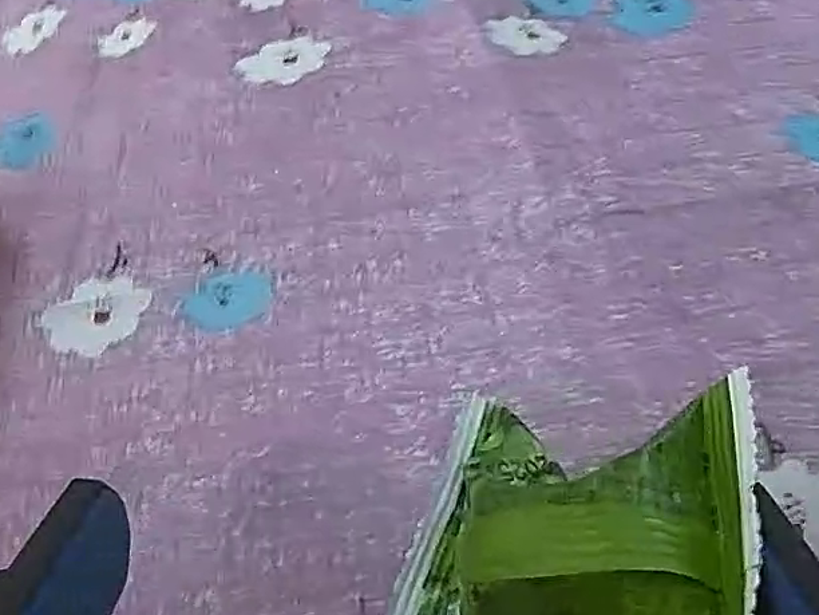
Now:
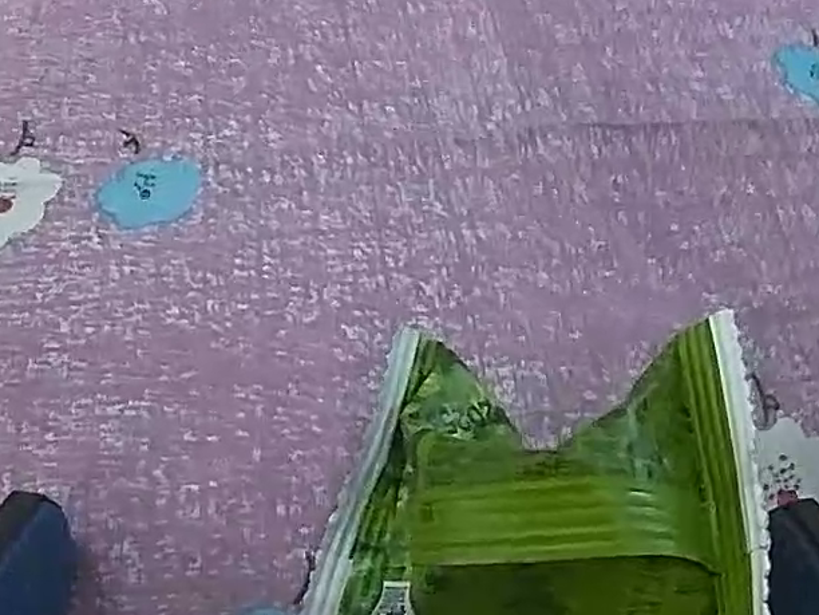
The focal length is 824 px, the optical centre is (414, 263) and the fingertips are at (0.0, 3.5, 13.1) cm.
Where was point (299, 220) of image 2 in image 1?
[355, 316]
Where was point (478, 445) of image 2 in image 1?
[527, 489]
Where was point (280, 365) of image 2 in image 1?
[339, 440]
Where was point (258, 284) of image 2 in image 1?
[321, 373]
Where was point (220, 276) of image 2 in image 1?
[289, 368]
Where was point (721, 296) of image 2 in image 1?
[732, 355]
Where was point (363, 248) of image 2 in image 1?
[410, 337]
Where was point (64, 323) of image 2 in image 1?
[157, 413]
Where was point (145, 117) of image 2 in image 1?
[221, 235]
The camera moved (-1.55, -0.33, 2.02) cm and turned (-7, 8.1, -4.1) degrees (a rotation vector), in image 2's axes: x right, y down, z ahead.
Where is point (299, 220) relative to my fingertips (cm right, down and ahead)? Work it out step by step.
In image 1: (355, 316)
Lens distortion: small
Without the rotation = (355, 316) rotated by (7, -8.1, 4.1) degrees = (236, 206)
Shift in x = 236 - 299 = -63 px
Pixels from centre = 236 - 414 = -178 px
Depth = (focal length * move right - pixels from centre * move ahead) / shift = (824 * (-1.55) - (-178) * 2.02) / (-63) = (-1277.2 - (-359.56)) / (-63) = -917.64 / (-63) = 14.6 cm
Right of the camera = (x - centre x) * depth / focal length = (299 - 414) * 14.6 / 824 = -2.0 cm
Down from the camera = (y - centre y) * depth / focal length = (220 - 263) * 14.6 / 824 = -0.8 cm
Offset = (right, down, depth) - fingertips = (-2.0, -0.8, 14.6) - (0.0, 3.5, 13.1) = (-2.0, -4.3, 1.5) cm
Between the fingers? no
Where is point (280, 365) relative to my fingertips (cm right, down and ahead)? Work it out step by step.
In image 1: (339, 440)
Lens distortion: small
Without the rotation = (339, 440) rotated by (7, -8.1, 4.1) degrees = (213, 330)
Shift in x = 213 - 280 = -67 px
Pixels from centre = 213 - 414 = -201 px
Depth = (focal length * move right - pixels from centre * move ahead) / shift = (824 * (-1.55) - (-201) * 2.02) / (-67) = (-1277.2 - (-406.02)) / (-67) = -871.18 / (-67) = 13.0 cm
Right of the camera = (x - centre x) * depth / focal length = (280 - 414) * 13.0 / 824 = -2.1 cm
Down from the camera = (y - centre y) * depth / focal length = (365 - 263) * 13.0 / 824 = 1.6 cm
Offset = (right, down, depth) - fingertips = (-2.1, 1.6, 13.0) - (0.0, 3.5, 13.1) = (-2.1, -1.9, -0.1) cm
Between the fingers? maybe
